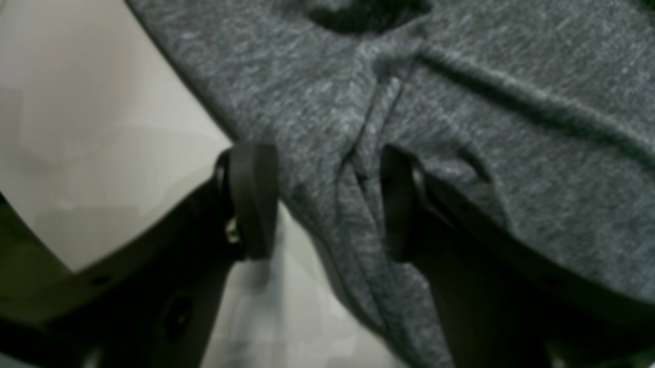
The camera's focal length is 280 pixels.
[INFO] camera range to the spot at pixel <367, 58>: 5 inches
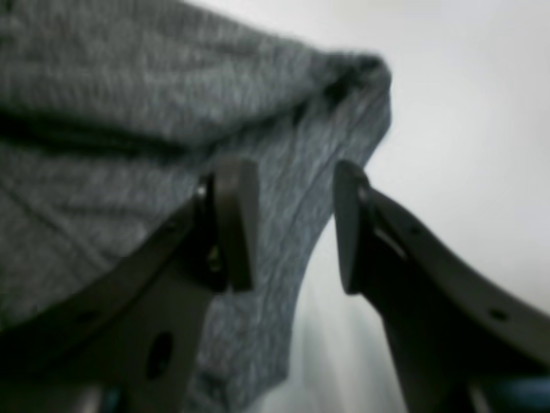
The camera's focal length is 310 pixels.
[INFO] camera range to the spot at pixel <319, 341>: 6 inches
